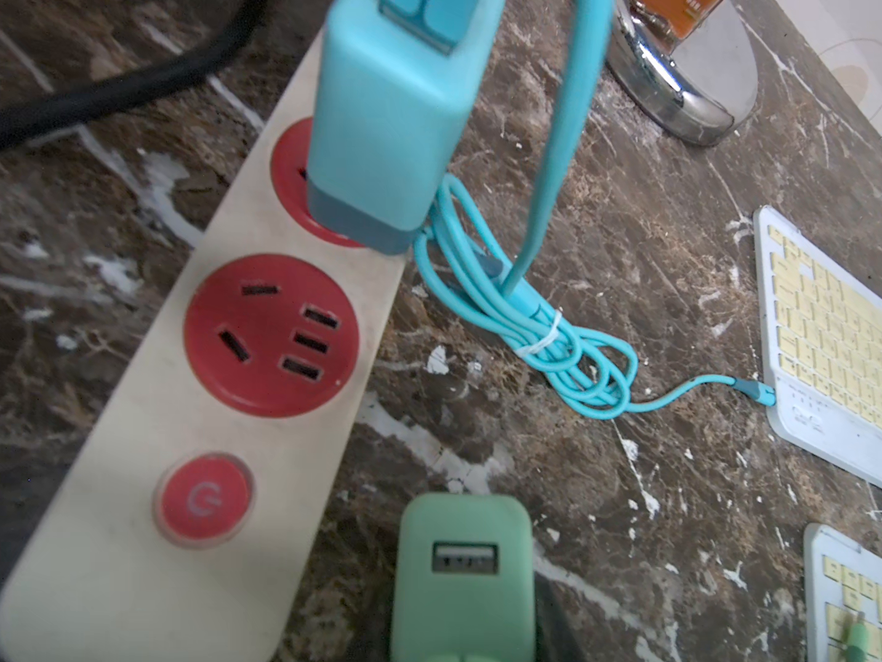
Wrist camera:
Across and up/down, how far is the red switch from where the TCP is pointing? Use a full sentence. The sideways and vertical offset from the gripper's axis to the red switch is 51 millimetres to the left and 30 millimetres up.
Across and up/down, how far is the teal adapter from where the TCP is pointing? Use a full sentence. The sideways and vertical offset from the gripper's axis to the teal adapter is 14 millimetres to the left and 90 millimetres up.
In the approach direction, what's the distance between the fingertips and the teal adapter? Use a full sentence. To be level with the teal adapter, the gripper must still advance 18 millimetres.
